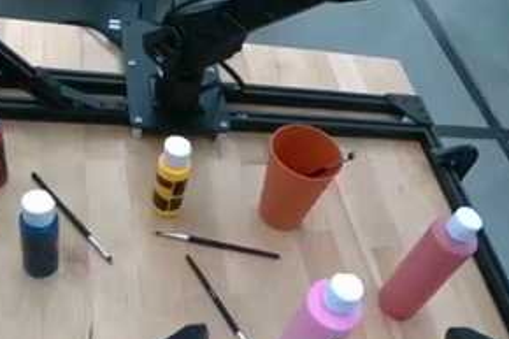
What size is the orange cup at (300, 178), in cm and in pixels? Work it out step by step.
Physical span: about 11.9 cm
Endpoints: (292, 229), (310, 127)
Span in the image = sqrt((310 - 292)^2 + (229 - 127)^2) = 104 px
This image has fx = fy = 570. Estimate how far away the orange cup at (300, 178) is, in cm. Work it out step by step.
Distance from the camera = focal length * physical span / span in the image = 570 * 11.9 / 104 = 65.2 cm
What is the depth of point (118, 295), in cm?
57.4
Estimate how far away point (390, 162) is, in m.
0.810
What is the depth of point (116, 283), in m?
0.582
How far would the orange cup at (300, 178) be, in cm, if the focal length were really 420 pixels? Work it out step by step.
Distance from the camera = focal length * physical span / span in the image = 420 * 11.9 / 104 = 48.1 cm
